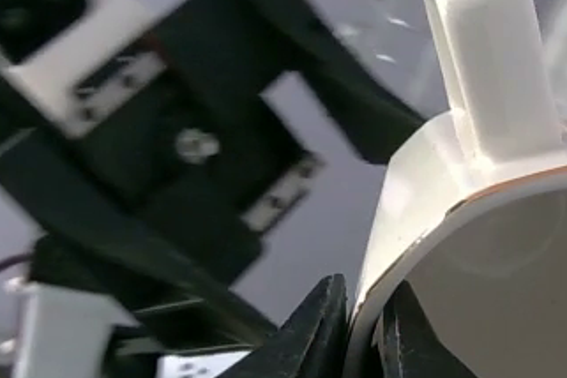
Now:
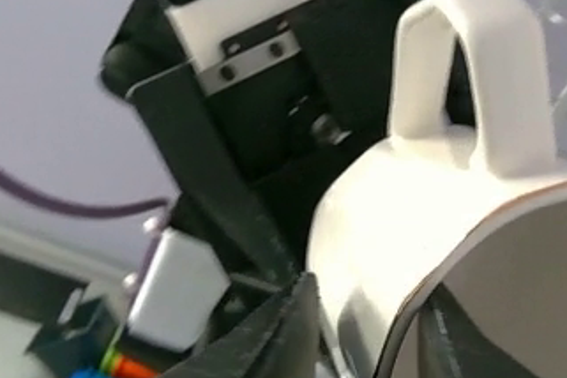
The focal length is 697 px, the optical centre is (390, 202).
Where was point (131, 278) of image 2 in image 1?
[8, 342]
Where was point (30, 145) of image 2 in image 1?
out of view
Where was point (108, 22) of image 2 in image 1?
out of view
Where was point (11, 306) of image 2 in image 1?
out of view
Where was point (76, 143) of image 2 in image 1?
out of view
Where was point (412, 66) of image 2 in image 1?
moved
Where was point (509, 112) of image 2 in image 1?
moved
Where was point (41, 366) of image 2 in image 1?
out of view
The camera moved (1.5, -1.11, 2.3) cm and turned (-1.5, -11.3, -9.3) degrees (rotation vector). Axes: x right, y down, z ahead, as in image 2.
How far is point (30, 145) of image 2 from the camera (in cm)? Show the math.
In image 1: out of view, so can't triangulate
Depth ≈ 76.8 cm
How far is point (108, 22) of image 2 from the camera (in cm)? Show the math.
In image 1: out of view, so can't triangulate
Depth ≈ 70.0 cm
